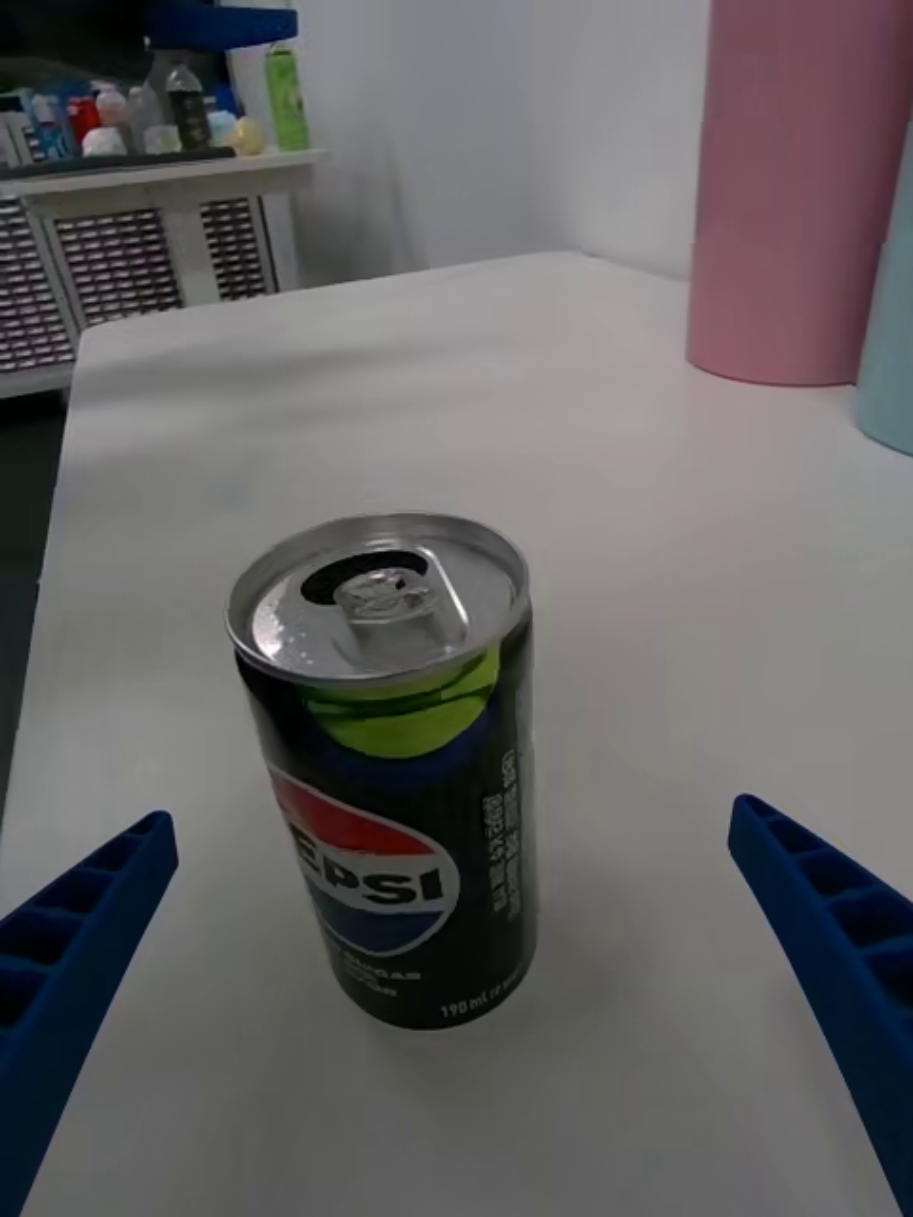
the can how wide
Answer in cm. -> 4.9
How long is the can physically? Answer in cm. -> 11.1
